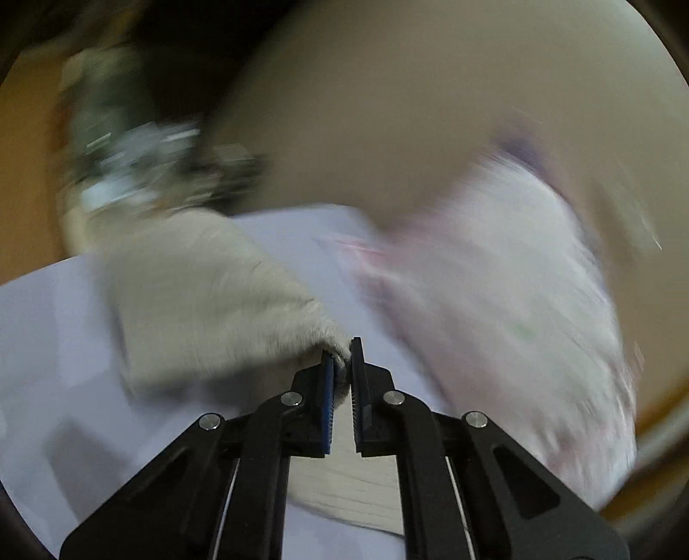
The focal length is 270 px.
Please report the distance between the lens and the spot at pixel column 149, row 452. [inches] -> 3.4in
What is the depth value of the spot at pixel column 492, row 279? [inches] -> 9.0in
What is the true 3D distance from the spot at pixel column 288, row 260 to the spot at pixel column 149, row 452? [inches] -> 7.0in
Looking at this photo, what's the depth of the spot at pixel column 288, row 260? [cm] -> 22.0cm
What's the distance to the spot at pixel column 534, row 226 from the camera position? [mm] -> 225mm
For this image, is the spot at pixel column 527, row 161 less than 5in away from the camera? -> No
